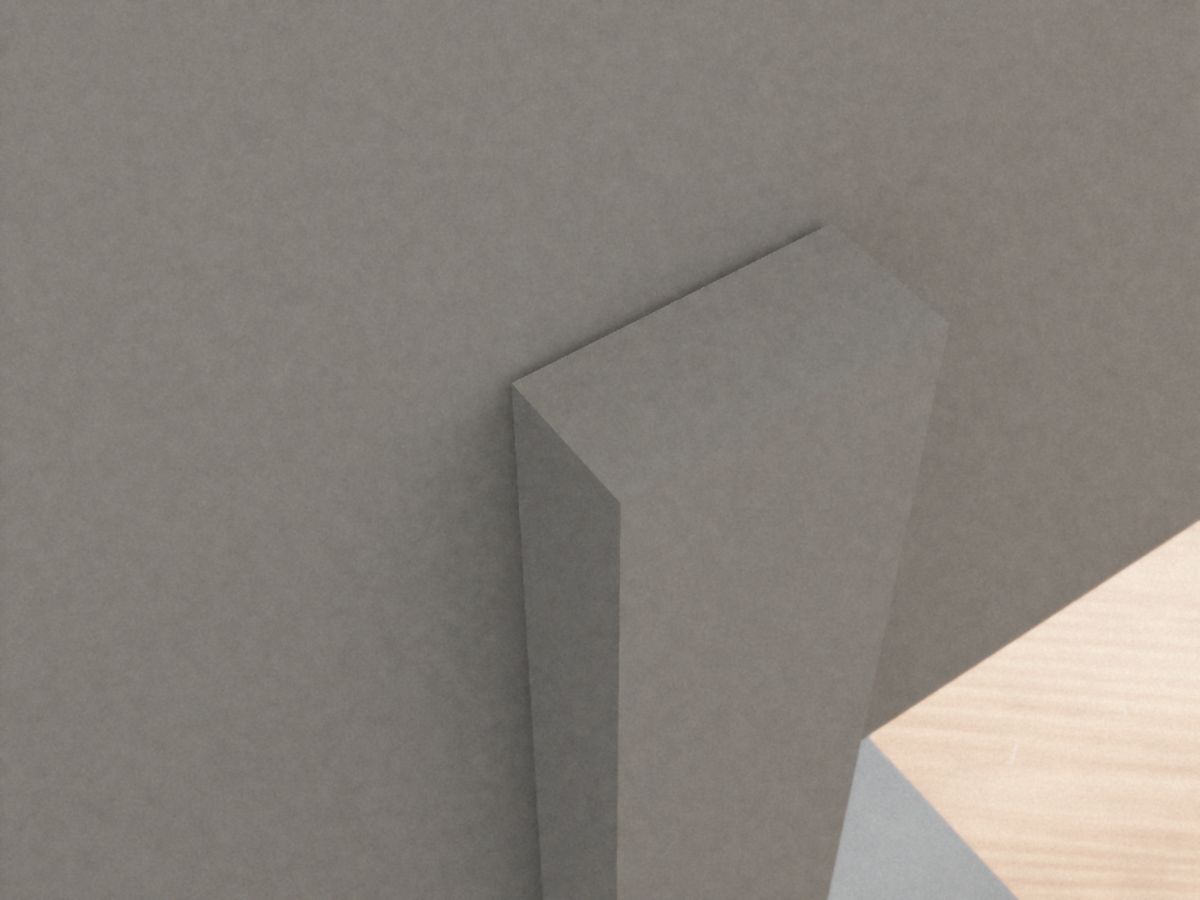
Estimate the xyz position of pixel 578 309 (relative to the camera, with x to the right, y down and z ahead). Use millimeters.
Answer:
(-3, -19, 230)

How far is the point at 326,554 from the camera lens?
0.762ft

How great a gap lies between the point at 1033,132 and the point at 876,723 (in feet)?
0.546

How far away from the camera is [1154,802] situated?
0.503m

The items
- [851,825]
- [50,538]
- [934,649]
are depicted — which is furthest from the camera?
[851,825]

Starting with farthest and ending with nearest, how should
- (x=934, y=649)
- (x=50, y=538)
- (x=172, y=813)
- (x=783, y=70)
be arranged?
(x=934, y=649), (x=172, y=813), (x=783, y=70), (x=50, y=538)

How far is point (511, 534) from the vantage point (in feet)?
0.838

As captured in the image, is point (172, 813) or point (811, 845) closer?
point (172, 813)

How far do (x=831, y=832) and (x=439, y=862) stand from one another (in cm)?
8.1

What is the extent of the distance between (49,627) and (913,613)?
0.205 meters

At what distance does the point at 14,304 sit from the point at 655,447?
8.2cm

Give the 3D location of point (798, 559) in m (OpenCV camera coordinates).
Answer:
(0.029, 0.016, 0.255)

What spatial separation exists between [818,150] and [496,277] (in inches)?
2.07

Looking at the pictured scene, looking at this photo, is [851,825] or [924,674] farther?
[851,825]

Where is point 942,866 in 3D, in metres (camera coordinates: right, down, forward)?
(0.095, 0.115, 0.479)

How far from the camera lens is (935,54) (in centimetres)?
24.1

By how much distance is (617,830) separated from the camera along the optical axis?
0.917 ft

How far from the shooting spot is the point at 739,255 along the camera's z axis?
244 mm

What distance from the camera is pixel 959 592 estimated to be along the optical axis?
1.222 ft

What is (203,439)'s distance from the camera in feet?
0.669

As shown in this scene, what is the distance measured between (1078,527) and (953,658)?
41mm

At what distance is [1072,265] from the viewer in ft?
1.004
